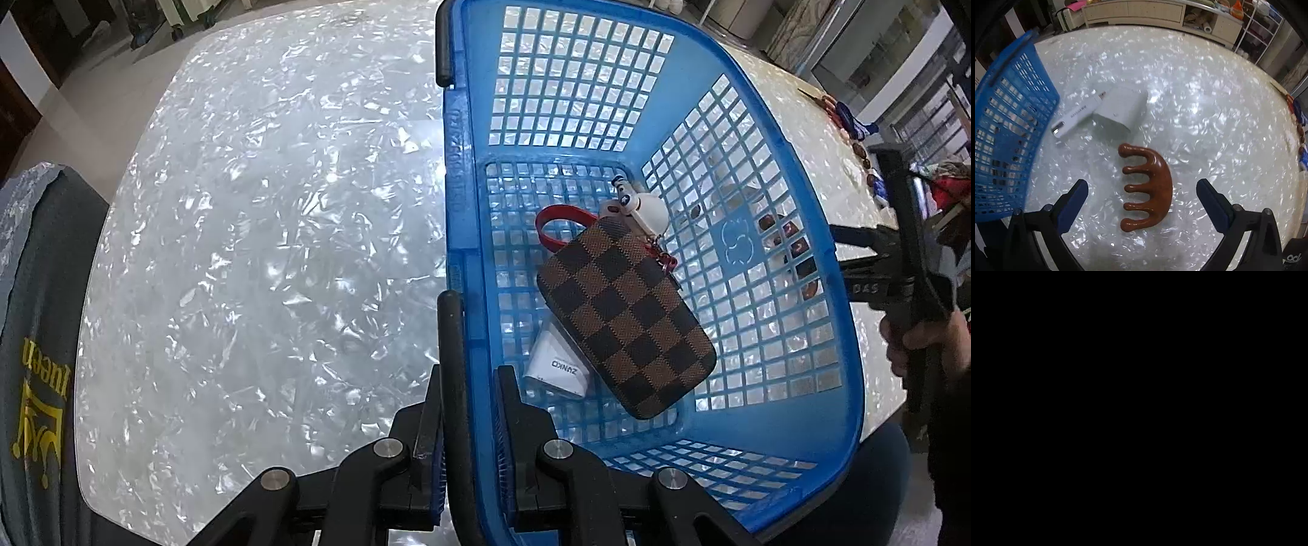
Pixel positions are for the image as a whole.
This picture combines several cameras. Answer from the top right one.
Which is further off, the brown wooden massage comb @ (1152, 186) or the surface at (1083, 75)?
The surface at (1083, 75)
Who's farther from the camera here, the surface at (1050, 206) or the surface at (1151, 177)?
The surface at (1151, 177)
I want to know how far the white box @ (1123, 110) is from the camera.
15.5 cm
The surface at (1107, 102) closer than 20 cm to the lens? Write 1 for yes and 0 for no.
1
